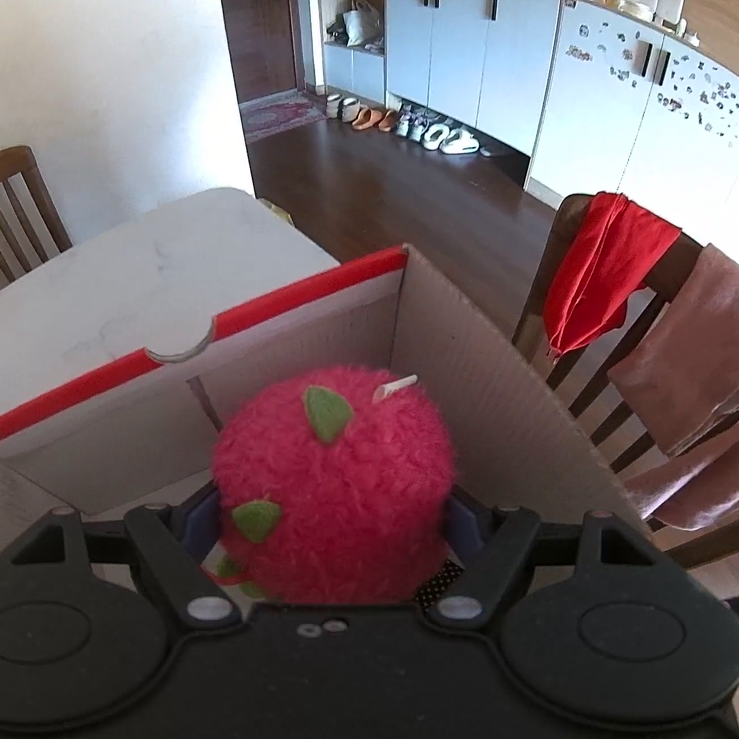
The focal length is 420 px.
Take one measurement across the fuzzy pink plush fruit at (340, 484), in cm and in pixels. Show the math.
Actual size ≈ 6.9 cm
Edges: (218, 484), (452, 484)
Size in pixels = 452 - 218 = 234 px
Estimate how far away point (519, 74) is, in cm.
119.3
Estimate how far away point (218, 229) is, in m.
0.332
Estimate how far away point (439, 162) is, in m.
1.729
